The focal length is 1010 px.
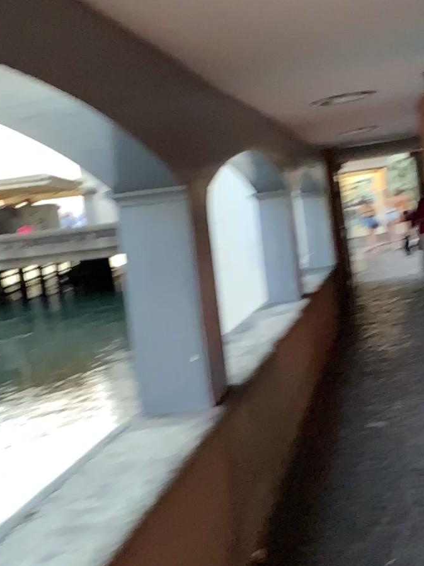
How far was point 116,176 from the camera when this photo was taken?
3.42 metres

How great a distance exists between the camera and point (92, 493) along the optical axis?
285cm

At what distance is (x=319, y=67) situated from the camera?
4.46m

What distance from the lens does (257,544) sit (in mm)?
4131

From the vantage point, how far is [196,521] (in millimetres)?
3327

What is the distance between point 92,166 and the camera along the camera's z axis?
3332mm

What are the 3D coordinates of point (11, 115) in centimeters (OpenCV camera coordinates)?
(-52, -44, 266)

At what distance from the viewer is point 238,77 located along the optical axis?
4.42 m

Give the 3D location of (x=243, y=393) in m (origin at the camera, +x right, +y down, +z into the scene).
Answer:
(0.15, 0.53, 4.75)

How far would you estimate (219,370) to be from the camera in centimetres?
443

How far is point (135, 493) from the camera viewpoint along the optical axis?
2.86m
